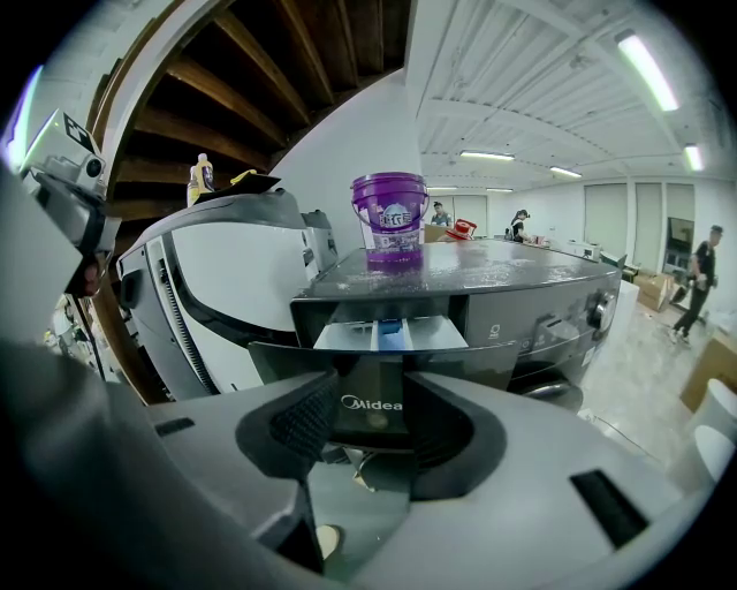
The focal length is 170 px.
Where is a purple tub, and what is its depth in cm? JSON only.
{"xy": [389, 202], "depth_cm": 31.7}
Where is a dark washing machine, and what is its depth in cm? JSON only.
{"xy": [515, 318], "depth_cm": 17.2}
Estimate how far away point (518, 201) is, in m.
4.708
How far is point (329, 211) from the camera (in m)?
1.509
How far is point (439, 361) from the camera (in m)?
0.101
